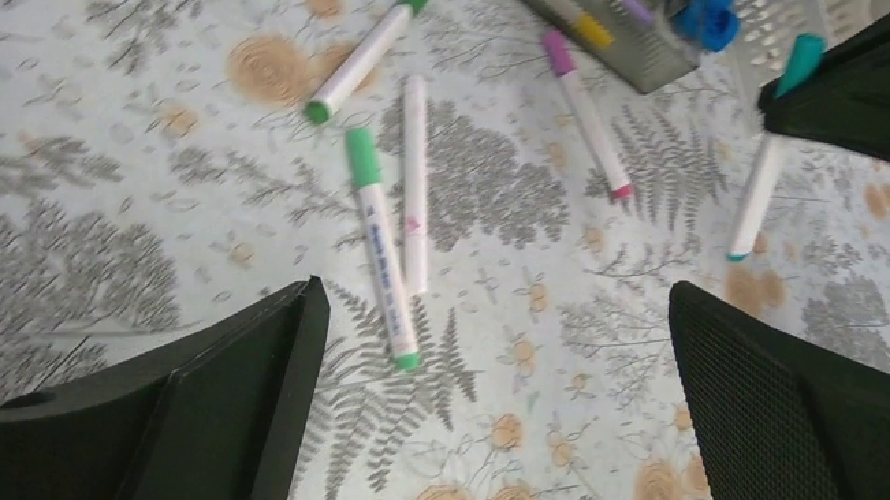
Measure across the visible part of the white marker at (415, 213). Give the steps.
Actual size: about 12.2 cm
Endpoints: (415, 75), (415, 294)
Size in the image = 294 - 75 = 219 px
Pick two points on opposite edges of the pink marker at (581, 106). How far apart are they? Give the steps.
Actual size: about 12.5 cm
Endpoints: (548, 33), (624, 198)
Size in the image = sqrt((624 - 548)^2 + (198 - 33)^2) = 182 px
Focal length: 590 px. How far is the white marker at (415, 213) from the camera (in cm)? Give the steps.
Distance = focal length * actual size / size in the image = 590 * 12.2 / 219 = 32.9 cm
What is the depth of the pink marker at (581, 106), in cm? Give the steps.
Distance = focal length * actual size / size in the image = 590 * 12.5 / 182 = 40.5 cm
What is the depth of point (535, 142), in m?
0.378
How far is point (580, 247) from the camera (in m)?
0.374
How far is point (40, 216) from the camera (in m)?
0.226
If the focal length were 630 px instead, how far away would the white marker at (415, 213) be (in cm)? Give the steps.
Distance = focal length * actual size / size in the image = 630 * 12.2 / 219 = 35.1 cm
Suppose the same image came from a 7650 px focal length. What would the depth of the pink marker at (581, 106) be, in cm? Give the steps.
Distance = focal length * actual size / size in the image = 7650 * 12.5 / 182 = 525.4 cm
